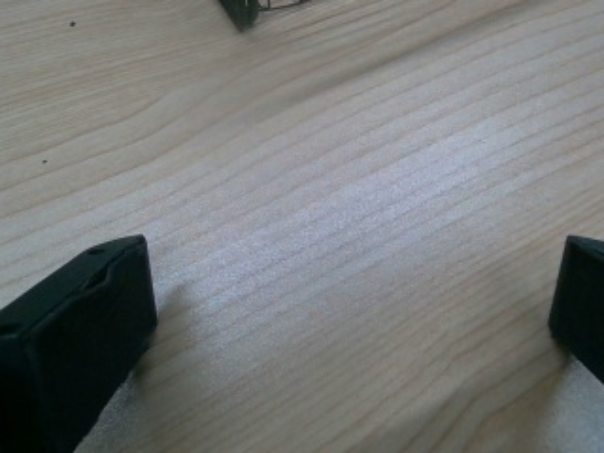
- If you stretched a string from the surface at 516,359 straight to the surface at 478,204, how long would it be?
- 4.1 centimetres
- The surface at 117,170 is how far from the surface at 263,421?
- 7.9 centimetres
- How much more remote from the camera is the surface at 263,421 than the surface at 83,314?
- 2.3 centimetres
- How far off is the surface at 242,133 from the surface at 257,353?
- 6.4 centimetres
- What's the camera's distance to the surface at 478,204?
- 11.1 centimetres
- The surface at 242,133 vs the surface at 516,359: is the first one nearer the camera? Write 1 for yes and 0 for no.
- 0
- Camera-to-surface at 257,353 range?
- 9.5 centimetres
